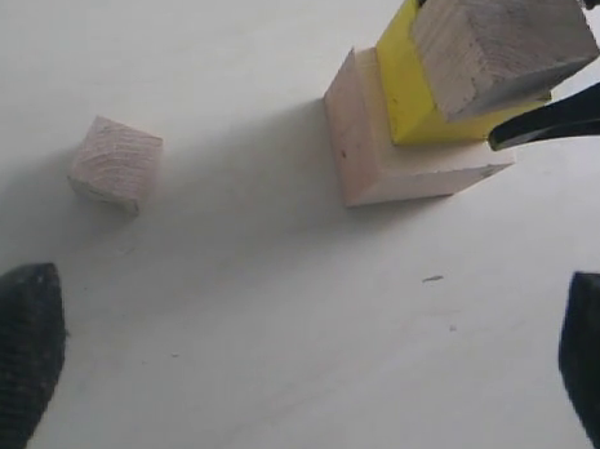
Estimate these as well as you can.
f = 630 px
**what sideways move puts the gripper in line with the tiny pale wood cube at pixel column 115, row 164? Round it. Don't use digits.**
Eleven centimetres left

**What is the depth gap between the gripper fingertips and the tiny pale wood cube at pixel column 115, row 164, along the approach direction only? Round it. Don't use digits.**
Twenty-two centimetres

